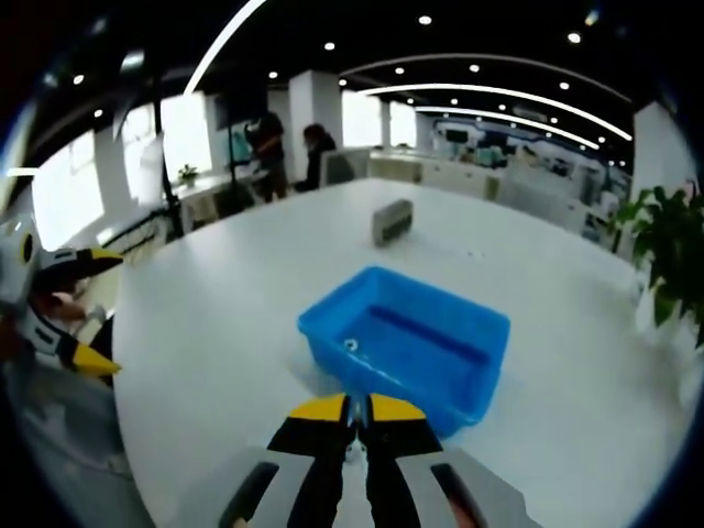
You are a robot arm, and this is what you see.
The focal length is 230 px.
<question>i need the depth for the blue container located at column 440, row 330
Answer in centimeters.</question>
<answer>24.0 centimeters.</answer>
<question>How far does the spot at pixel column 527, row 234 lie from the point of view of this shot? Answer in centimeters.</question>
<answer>Looks like 51.4 centimeters.</answer>
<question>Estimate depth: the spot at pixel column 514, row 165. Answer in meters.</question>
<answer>The camera is 1.073 meters from the spot at pixel column 514, row 165.</answer>
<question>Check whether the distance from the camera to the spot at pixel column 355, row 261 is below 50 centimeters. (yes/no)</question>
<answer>Yes</answer>
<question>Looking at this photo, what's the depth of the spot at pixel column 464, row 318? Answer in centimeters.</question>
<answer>Approximately 21.8 centimeters.</answer>
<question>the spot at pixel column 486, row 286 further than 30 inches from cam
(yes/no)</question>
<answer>No</answer>
